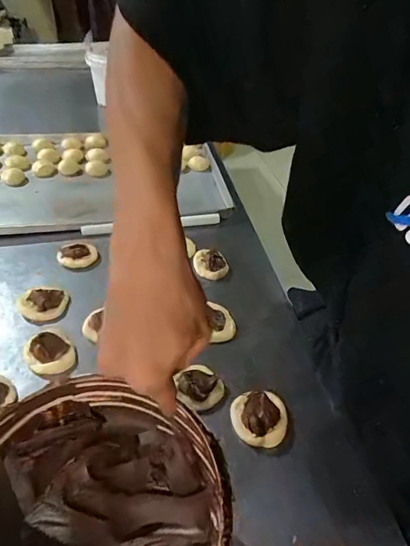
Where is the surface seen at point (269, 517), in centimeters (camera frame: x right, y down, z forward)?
(7.4, 27.9, 43.1)

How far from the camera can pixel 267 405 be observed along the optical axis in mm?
491

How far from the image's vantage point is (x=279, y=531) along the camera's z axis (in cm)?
42.0

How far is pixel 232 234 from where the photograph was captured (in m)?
0.763

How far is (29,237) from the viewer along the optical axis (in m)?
0.761

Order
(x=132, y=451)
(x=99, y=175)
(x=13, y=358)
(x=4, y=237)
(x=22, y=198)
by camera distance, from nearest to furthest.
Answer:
1. (x=132, y=451)
2. (x=13, y=358)
3. (x=4, y=237)
4. (x=22, y=198)
5. (x=99, y=175)

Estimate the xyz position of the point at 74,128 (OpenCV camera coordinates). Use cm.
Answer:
(-63.0, -70.2, 179.4)

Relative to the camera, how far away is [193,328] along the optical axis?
0.257 metres

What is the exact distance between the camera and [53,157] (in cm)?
94.2

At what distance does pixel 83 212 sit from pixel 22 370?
0.395 m

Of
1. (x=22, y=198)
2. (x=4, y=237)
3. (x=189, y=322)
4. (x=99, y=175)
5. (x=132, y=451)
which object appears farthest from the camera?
(x=99, y=175)

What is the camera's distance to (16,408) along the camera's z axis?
0.335m

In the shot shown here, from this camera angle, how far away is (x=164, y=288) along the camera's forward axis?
0.251m

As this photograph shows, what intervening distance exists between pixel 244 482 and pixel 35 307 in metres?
0.410

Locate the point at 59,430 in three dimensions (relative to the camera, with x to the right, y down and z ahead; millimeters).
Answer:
(-140, 151, 365)

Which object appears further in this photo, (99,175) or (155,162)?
(99,175)

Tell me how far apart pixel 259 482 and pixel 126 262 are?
0.353 meters

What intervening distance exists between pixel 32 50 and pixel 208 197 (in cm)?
127.3

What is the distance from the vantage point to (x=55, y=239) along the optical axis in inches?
30.05

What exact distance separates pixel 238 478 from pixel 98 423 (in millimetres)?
197

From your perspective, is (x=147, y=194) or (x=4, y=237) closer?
(x=147, y=194)

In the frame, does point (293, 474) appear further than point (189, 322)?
Yes

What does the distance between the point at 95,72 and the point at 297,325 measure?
112.2 centimetres
